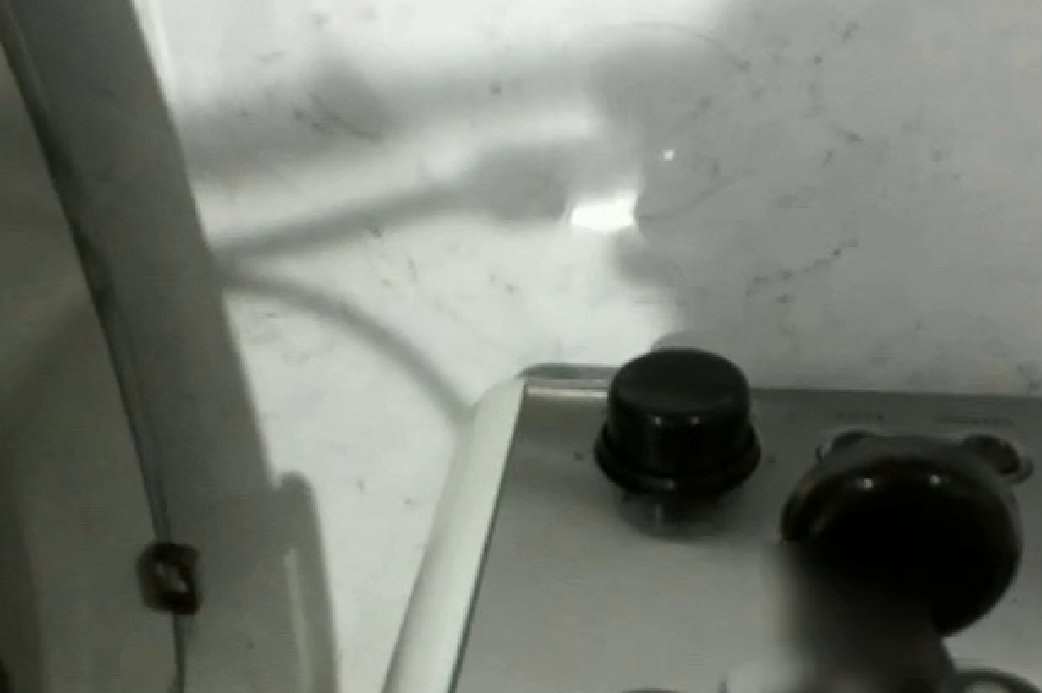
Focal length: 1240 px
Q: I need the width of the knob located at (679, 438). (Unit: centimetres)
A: 2.5 cm
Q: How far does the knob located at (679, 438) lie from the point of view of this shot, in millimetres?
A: 212 mm
